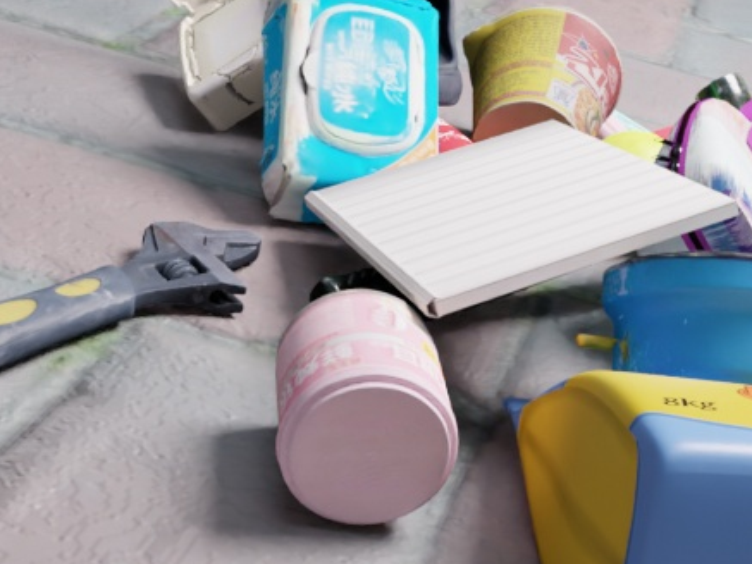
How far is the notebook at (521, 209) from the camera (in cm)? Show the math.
Opposite edges: (306, 198), (736, 214)
Physical size ~ 20.3 cm
Size in the image = sqrt((736 - 306)**2 + (214 - 198)**2) = 430 px
Focal length ~ 1580 px
Distance = focal length * physical size / size in the image = 1580 * 20.3 / 430 = 74.6 cm
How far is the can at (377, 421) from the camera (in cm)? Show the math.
Opposite edges: (364, 288), (364, 525)
Physical size ~ 9.3 cm
Size in the image = 525 - 288 = 237 px
Distance = focal length * physical size / size in the image = 1580 * 9.3 / 237 = 62.0 cm
